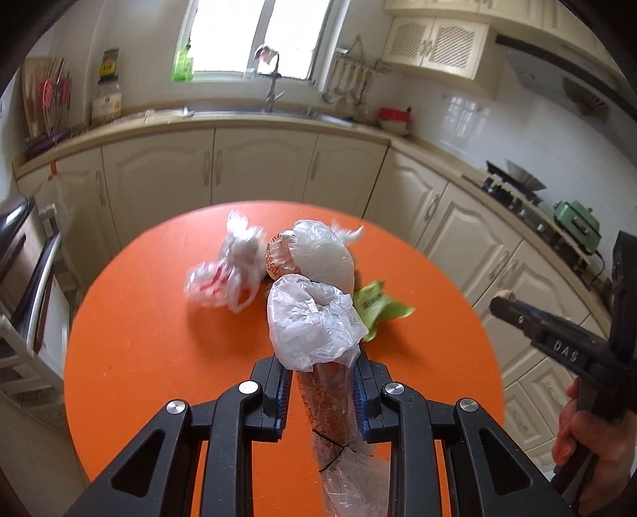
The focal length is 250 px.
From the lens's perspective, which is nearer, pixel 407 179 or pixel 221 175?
pixel 221 175

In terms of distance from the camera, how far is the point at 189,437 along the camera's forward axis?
0.199 ft

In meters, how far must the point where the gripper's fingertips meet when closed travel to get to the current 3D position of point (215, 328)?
0.21

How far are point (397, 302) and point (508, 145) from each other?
57.37 inches

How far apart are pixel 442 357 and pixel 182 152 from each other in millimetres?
962

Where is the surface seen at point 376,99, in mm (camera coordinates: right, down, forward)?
(412, -1313, 1467)

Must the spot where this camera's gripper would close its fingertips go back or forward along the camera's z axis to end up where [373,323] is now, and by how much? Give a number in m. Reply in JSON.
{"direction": "forward", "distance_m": 0.200}

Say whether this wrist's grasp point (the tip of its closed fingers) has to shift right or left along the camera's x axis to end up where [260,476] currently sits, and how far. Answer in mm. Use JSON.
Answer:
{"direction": "left", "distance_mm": 58}

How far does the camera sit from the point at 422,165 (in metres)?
1.04

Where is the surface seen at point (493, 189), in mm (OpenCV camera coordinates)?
(813, -415, 921)

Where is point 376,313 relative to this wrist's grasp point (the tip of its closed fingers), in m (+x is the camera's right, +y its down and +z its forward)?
(0.077, 0.013, 0.203)

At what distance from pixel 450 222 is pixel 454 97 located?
103.2cm

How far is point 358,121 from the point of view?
4.961 feet

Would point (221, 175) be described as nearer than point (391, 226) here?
Yes

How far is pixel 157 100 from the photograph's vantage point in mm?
833

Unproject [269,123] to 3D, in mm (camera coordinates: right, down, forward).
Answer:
(-192, -592, 813)

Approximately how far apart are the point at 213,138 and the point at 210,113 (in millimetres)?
279

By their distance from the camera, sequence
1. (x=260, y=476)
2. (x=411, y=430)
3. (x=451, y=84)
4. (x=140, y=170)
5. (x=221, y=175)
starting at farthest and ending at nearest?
(x=451, y=84) → (x=221, y=175) → (x=140, y=170) → (x=260, y=476) → (x=411, y=430)

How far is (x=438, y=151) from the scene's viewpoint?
4.734ft

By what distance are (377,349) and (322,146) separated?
37.98 inches

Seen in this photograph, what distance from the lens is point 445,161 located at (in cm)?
122.8

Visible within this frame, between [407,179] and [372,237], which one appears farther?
[407,179]

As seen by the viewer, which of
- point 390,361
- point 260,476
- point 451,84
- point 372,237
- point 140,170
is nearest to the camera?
point 260,476

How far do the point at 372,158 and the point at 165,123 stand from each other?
39.06 inches

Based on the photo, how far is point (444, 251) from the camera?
1.07 metres

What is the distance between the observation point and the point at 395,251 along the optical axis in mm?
508

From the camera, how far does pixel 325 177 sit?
3.740ft
